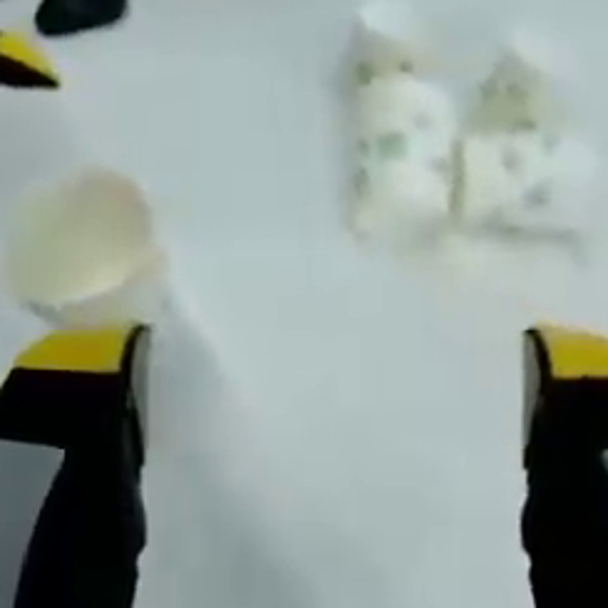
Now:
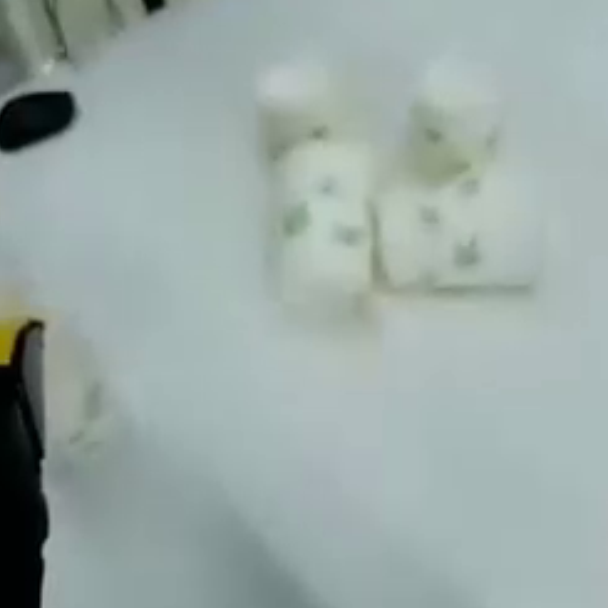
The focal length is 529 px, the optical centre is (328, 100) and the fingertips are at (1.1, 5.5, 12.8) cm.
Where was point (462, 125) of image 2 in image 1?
[545, 86]
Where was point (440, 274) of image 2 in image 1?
[508, 213]
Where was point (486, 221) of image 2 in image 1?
[559, 174]
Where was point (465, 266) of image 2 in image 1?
[533, 208]
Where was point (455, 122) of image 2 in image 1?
[539, 82]
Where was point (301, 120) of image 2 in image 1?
[391, 52]
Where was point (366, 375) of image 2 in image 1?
[429, 298]
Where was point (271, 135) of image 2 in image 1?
[360, 60]
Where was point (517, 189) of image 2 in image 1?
[585, 153]
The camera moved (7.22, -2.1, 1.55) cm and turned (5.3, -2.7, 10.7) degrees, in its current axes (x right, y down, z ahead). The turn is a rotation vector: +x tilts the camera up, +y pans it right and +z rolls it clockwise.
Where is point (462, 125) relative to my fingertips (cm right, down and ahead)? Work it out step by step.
Match in image 1: (545, 86)
Lens distortion: too large to triangulate
Depth by eye ≈ 29.1 cm
Right of the camera ≈ 7.6 cm
Down from the camera ≈ 1.4 cm
Offset = (right, down, depth) − fingertips = (7.6, 1.4, 29.1) − (1.1, 5.5, 12.8) = (6.5, -4.1, 16.3) cm
Between the fingers? no
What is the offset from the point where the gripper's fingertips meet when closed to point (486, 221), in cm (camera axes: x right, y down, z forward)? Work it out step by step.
Match in image 1: (559, 174)
Lens distortion: too large to triangulate
Depth by eye ≈ 24.9 cm
Right of the camera ≈ 7.8 cm
Down from the camera ≈ 6.0 cm
Offset = (right, down, depth) − fingertips = (7.8, 6.0, 24.9) − (1.1, 5.5, 12.8) = (6.7, 0.5, 12.1) cm
Between the fingers? no
